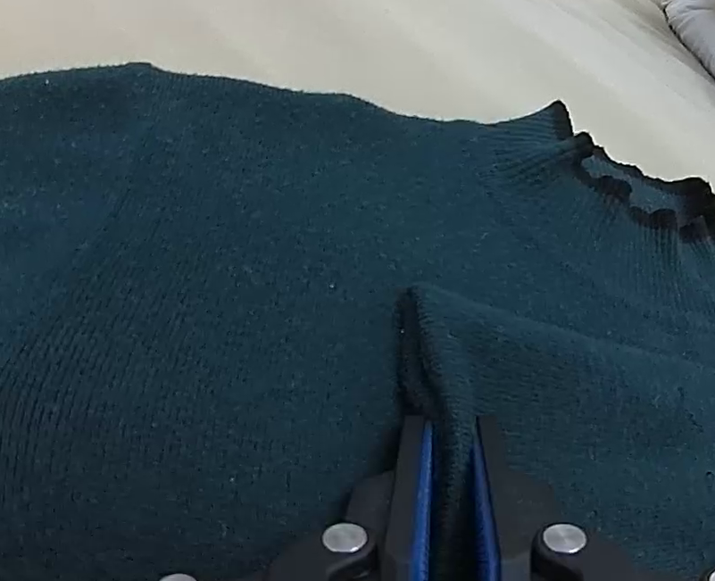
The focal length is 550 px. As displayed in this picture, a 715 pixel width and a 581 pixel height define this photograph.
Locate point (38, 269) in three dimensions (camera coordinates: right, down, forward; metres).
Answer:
(-0.073, -0.005, 0.111)

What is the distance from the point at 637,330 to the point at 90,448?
16.7 centimetres

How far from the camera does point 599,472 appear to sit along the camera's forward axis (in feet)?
0.413

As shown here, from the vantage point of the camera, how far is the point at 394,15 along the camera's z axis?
312 millimetres

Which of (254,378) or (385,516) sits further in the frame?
(254,378)

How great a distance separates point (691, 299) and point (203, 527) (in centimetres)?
19.3

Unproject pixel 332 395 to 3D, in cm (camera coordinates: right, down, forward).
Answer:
(-0.6, 2.3, 11.7)

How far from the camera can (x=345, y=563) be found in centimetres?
7.0

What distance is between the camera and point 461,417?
116mm

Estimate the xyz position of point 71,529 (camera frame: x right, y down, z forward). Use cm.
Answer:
(-5.3, 4.2, 8.3)

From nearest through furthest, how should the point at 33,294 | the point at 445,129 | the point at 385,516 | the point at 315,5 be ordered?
1. the point at 385,516
2. the point at 33,294
3. the point at 445,129
4. the point at 315,5

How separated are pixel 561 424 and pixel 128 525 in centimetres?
10.3

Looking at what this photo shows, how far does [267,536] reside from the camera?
94 mm

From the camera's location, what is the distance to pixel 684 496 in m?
0.128

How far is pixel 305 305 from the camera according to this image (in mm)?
130

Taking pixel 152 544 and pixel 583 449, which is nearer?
pixel 152 544

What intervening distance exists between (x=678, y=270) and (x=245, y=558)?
0.195 meters

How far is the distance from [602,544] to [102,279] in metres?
0.110

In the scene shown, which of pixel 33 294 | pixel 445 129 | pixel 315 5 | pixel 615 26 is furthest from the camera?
pixel 615 26

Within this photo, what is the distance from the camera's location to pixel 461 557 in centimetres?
9.8

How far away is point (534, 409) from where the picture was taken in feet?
0.426

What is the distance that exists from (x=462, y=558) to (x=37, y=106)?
0.161 meters

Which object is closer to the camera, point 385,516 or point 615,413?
point 385,516
